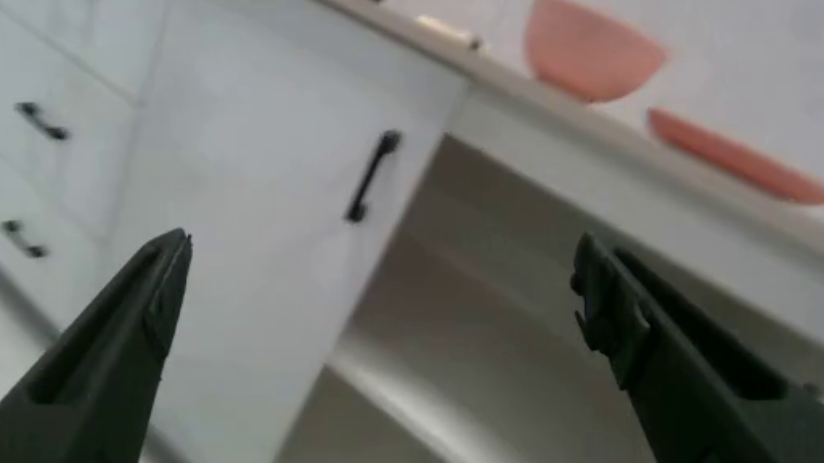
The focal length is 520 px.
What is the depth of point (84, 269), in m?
0.852
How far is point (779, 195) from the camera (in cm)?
39.3
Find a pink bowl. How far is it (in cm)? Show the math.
Position in the image: (590, 55)
Endpoints: (526, 28), (645, 80)
Size in the image = √((645 − 526)² + (80 − 28)²) = 130 px
Actual size ≈ 12.4 cm
Distance from the camera = focal length × actual size / size in the image = 520 × 12.4 / 130 = 49.6 cm
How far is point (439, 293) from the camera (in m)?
0.835
